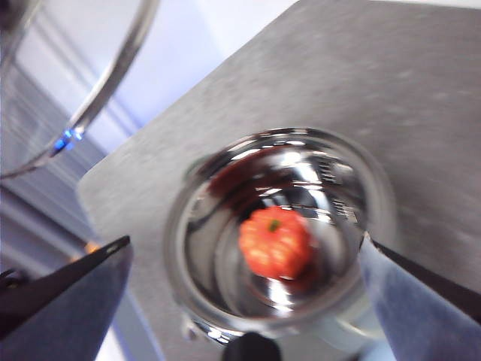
Question: Given the gripper's current pointing direction, how far ahead of the fingertips is the pumpkin at pixel (274, 242)? Tell me briefly.
Answer: Close to 18.7 centimeters.

Question: Is the pumpkin at pixel (274, 242) located on the left relative to the gripper in this image? Return a boolean.
Answer: False

